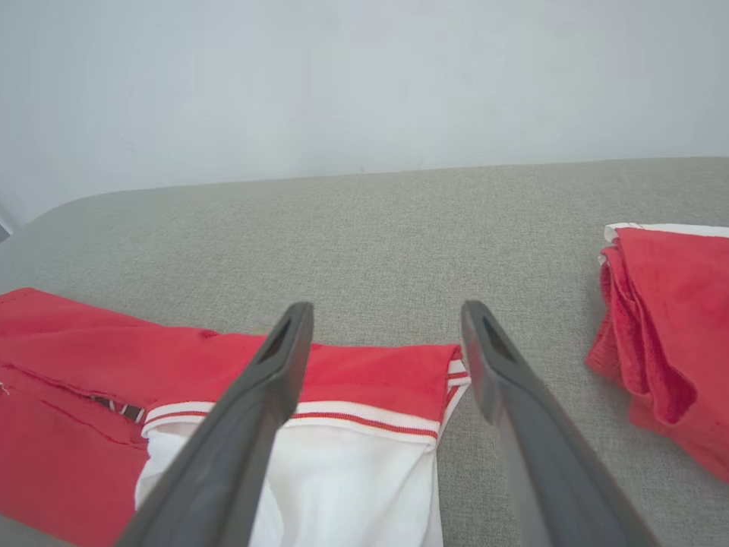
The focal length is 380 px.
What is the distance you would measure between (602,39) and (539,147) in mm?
159

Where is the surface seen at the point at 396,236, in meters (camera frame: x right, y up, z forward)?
(0.030, 0.034, 0.341)

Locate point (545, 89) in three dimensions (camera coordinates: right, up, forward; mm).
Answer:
(258, 264, 505)

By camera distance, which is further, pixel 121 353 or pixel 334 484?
pixel 121 353

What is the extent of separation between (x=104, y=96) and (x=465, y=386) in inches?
31.12

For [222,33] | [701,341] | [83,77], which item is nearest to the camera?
[701,341]

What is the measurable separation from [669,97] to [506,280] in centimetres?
45.0

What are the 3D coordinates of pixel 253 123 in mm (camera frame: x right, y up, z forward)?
(-188, 255, 646)

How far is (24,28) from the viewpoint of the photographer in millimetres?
626

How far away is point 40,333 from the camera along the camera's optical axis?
31.9 cm

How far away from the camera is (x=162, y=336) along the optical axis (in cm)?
28.7

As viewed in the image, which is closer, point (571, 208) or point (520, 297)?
point (520, 297)

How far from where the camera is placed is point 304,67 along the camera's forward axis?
1.855 feet

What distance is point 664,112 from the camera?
485 mm

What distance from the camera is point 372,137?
2.020ft

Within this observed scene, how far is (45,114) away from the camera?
28.91 inches

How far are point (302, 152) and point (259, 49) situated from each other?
165mm

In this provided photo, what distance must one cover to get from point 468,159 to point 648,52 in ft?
0.907

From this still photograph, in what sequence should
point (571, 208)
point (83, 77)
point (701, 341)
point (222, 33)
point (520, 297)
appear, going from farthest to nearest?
point (83, 77), point (222, 33), point (571, 208), point (520, 297), point (701, 341)

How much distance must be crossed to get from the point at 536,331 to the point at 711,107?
51.3 cm

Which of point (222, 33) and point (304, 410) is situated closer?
point (304, 410)

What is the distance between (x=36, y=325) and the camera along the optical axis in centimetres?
32.5

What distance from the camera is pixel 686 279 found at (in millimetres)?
188
